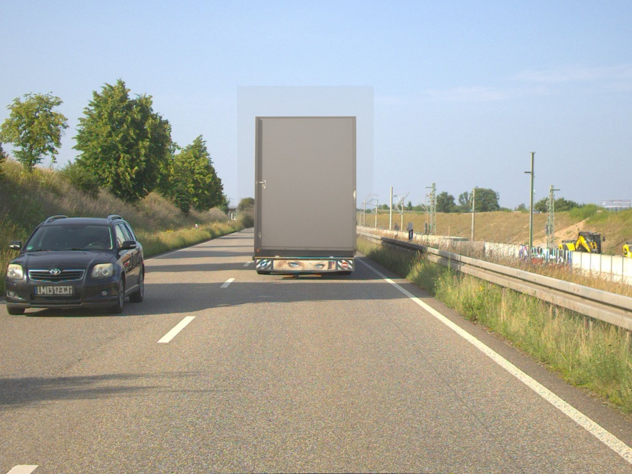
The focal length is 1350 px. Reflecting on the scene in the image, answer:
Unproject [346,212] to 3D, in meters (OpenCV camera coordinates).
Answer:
(0.68, -0.55, 30.49)

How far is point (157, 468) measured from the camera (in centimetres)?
821

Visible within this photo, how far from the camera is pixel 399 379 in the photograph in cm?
1273

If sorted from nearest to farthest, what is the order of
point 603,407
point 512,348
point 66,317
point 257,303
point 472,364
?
point 603,407
point 472,364
point 512,348
point 66,317
point 257,303

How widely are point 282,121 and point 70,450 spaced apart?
21.9m

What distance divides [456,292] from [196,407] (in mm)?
13919

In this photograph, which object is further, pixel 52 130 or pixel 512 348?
pixel 52 130

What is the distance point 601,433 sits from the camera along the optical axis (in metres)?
9.61

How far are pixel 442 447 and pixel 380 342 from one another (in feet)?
24.4

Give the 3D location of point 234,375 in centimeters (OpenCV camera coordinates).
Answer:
(-78, 131, 1297)

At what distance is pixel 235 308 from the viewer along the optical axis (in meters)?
21.7

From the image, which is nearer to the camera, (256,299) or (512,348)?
(512,348)

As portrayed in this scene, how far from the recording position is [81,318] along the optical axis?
65.0 ft

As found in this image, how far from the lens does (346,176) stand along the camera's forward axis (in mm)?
30470

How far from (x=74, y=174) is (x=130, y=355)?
194 ft

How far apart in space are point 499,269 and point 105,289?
21.0ft

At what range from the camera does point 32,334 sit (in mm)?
17336

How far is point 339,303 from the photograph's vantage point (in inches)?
916

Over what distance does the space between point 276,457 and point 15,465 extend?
5.28ft

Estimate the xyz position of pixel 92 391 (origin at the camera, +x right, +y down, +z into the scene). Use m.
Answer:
(-1.93, 1.32, 11.70)

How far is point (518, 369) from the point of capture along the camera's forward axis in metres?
13.5

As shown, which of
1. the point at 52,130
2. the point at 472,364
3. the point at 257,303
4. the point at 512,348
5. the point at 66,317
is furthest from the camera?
the point at 52,130

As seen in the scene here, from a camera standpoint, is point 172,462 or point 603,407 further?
point 603,407
